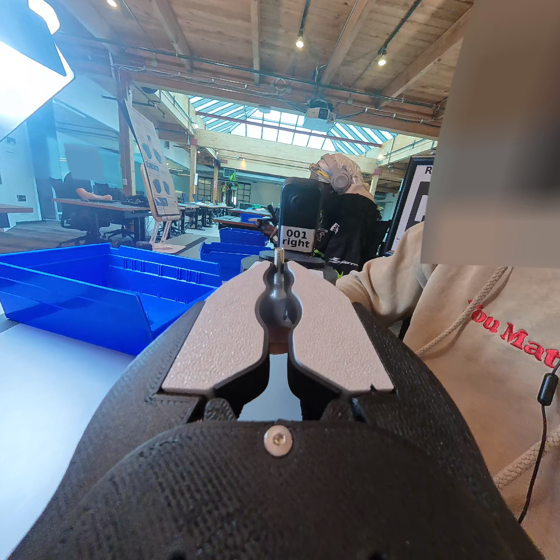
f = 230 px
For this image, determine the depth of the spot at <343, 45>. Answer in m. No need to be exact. around 3.14 m
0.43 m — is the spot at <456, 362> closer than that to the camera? yes
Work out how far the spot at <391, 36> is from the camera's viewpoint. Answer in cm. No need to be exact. around 316 cm
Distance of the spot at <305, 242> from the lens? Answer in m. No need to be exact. around 0.28 m
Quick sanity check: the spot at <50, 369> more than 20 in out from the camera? no
